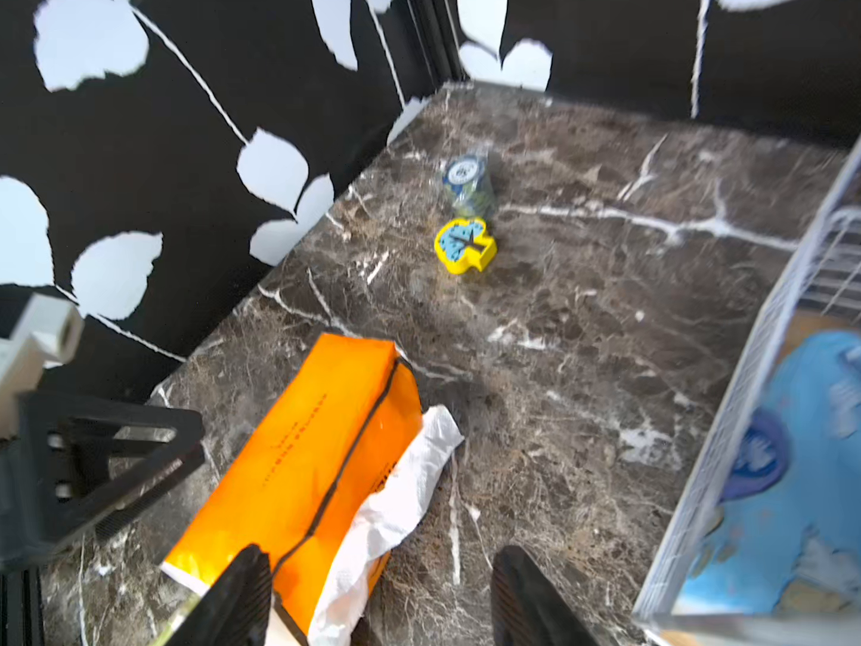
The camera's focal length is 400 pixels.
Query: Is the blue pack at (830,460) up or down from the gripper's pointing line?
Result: To aim directly at the blue pack at (830,460), the end effector must shift, in its own frame, down.
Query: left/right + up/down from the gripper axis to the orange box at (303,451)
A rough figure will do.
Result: It's 40 mm left and 64 mm down in the gripper's frame.
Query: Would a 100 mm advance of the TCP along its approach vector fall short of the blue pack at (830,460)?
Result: no
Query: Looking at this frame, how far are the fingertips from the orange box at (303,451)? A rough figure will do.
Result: Distance is 128 mm.
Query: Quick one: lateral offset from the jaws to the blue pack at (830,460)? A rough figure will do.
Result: My estimate is 189 mm right.
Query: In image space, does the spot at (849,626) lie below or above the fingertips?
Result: The spot at (849,626) appears below the fingertips in the 2D image.
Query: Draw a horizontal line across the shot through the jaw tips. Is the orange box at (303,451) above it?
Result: Yes.
